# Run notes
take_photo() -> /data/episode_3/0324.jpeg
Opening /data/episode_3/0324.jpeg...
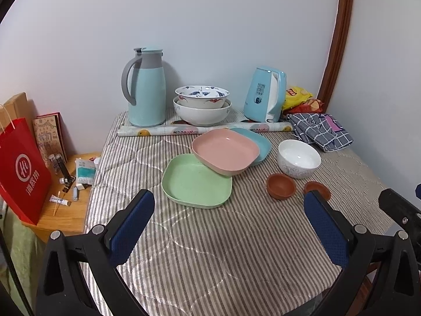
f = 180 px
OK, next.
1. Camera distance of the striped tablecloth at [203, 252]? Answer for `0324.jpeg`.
About 25.2 centimeters.
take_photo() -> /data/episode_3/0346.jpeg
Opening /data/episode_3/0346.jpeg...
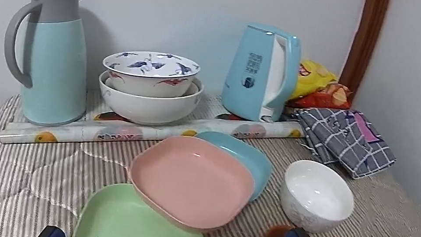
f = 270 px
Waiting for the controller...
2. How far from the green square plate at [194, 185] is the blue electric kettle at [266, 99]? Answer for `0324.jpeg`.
About 39.8 centimeters.
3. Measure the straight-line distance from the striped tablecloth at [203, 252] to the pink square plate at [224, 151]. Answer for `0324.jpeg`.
It comes to 24.2 centimeters.
